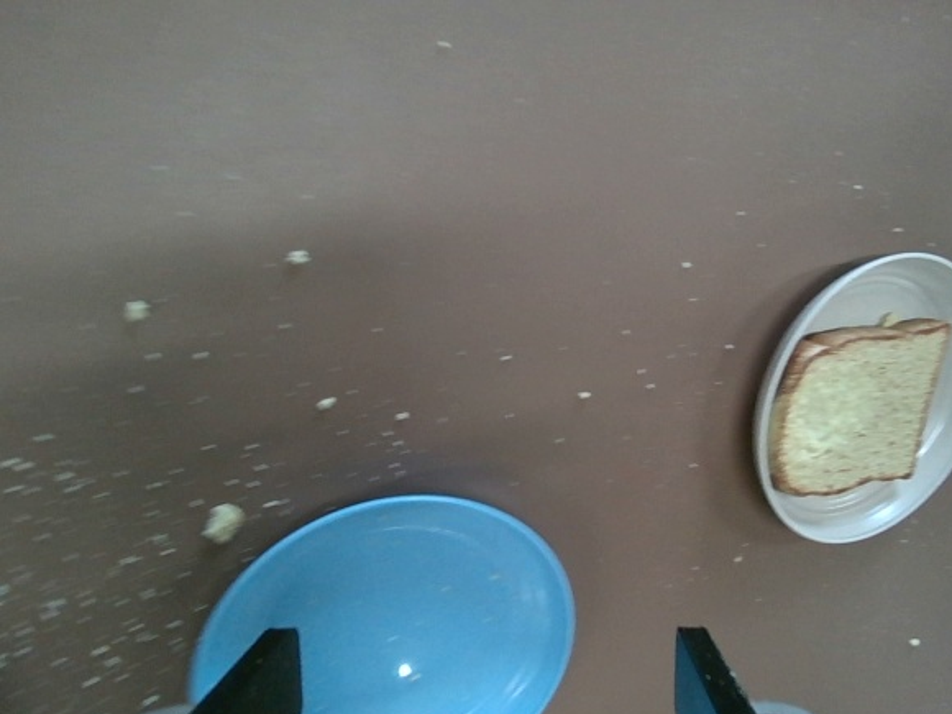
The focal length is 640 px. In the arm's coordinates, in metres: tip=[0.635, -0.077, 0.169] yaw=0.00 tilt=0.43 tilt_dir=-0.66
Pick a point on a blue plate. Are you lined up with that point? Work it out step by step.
Blue plate: at (429, 606)
Where the gripper would land: (390, 416)
Offset right in the image ≈ 0.009 m
Offset up in the image ≈ -0.113 m
Image right, in the arm's axes = (cos(yaw), sin(yaw)) = (cos(0.00), sin(0.00)) = (1.000, 0.000)
Image up, in the arm's axes = (-sin(yaw), cos(yaw)) = (0.000, 1.000)
Move = offset right × image right + offset up × image up = 0.009 × (1.000, 0.000) + (-0.113) × (0.000, 1.000) = (0.009, -0.113) m
New position = tip + move = (0.635, -0.077) + (0.009, -0.113) = (0.644, -0.190) m
Distance to move = √(0.009² + (-0.113)²) = 0.113 m
Lined up (within 0.02 m)? 0.113 ≥ 0.02, so no
